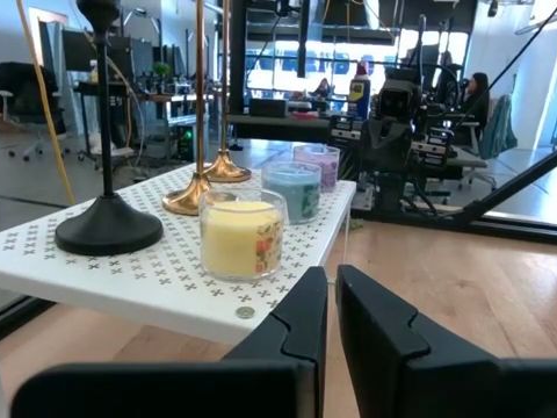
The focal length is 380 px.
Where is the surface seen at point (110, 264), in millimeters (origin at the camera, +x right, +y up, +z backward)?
(-100, -33, -227)

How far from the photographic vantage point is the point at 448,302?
0.462 m

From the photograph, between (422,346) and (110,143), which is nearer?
(422,346)

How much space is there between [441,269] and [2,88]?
5.760m

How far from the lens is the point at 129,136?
15.014ft

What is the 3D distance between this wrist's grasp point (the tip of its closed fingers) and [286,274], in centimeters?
12.0

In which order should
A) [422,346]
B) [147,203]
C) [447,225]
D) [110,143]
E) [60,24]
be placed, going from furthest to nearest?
1. [60,24]
2. [447,225]
3. [147,203]
4. [110,143]
5. [422,346]

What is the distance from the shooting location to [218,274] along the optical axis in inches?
8.59

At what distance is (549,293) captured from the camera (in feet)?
1.616

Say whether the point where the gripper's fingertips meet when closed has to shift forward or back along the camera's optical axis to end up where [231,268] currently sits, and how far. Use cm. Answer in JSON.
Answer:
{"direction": "forward", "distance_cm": 10.4}

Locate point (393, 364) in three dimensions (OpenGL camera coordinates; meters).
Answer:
(0.019, -0.026, -0.061)

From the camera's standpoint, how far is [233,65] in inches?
44.45

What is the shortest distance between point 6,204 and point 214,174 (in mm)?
3437

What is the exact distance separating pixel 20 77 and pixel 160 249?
569.9cm

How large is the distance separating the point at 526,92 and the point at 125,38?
4280mm

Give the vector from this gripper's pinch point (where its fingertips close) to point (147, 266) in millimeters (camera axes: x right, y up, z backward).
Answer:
(-92, -14, -119)

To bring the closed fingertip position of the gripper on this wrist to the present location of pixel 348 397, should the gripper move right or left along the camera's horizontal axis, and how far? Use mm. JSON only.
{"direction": "right", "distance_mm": 45}

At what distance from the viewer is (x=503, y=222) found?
718 millimetres

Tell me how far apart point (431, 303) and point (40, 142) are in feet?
17.909

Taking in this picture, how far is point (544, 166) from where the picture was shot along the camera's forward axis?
639 mm

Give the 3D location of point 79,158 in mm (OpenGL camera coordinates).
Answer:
(-2405, 609, -4617)

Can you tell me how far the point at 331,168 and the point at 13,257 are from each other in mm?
287

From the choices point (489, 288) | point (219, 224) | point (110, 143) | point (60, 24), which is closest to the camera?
point (219, 224)

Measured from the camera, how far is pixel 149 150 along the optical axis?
15.631ft

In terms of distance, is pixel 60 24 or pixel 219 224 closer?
pixel 219 224

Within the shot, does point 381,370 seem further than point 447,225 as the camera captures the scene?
No

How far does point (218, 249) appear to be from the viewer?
214mm
